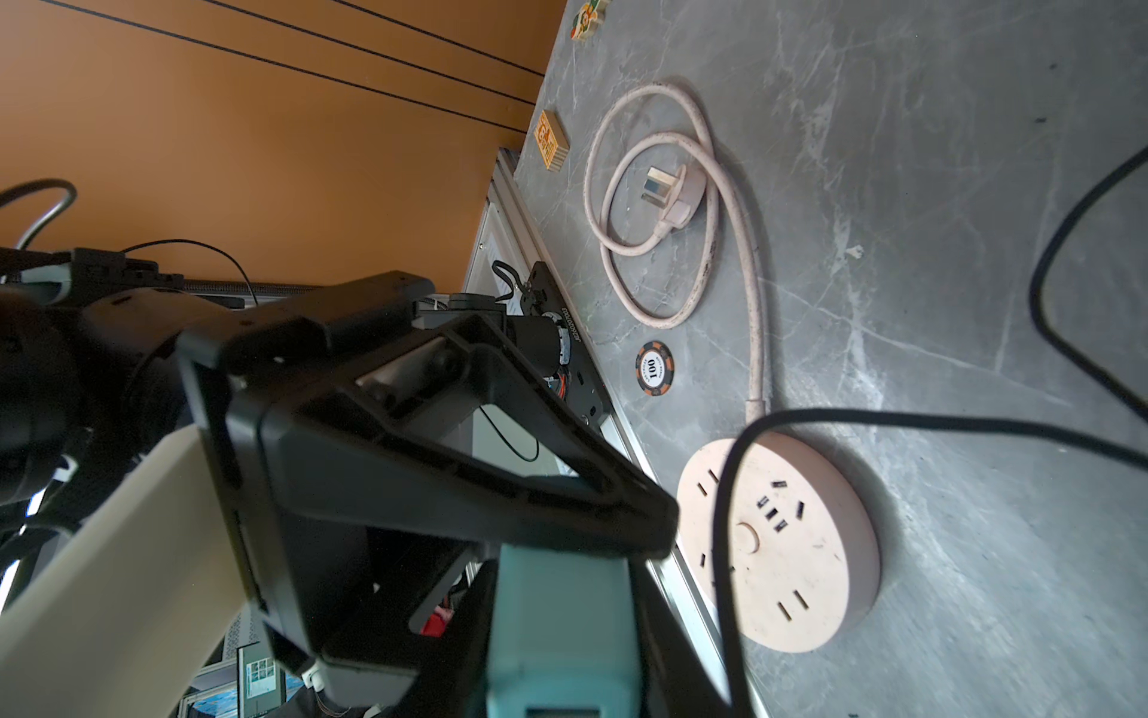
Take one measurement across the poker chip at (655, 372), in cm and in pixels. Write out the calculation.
Actual size ≈ 4.0 cm
Opposite edges: (655, 341), (655, 395)
Size in pixels = 395 - 341 = 54 px
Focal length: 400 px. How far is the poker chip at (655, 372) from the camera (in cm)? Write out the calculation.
Depth = focal length · actual size / size in pixels = 400 · 4.0 / 54 = 29.6 cm
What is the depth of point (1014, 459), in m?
0.15
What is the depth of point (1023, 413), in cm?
15.0
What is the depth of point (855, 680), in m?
0.20
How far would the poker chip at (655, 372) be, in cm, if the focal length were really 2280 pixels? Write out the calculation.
Depth = focal length · actual size / size in pixels = 2280 · 4.0 / 54 = 168.9 cm
